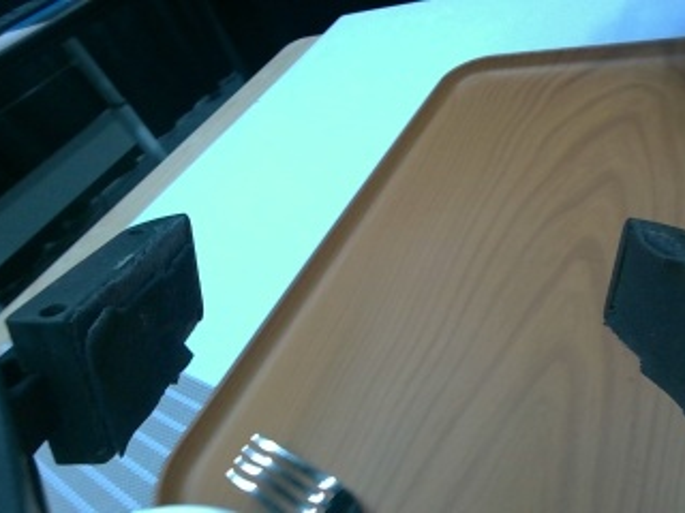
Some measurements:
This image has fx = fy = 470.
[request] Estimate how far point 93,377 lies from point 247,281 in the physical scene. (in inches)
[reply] 9.4 inches
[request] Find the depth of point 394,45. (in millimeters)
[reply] 491 millimeters
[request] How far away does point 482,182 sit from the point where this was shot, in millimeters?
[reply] 277 millimeters
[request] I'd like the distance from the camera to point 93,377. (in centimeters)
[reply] 6.7 centimeters
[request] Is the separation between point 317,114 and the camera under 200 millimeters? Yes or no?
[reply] no
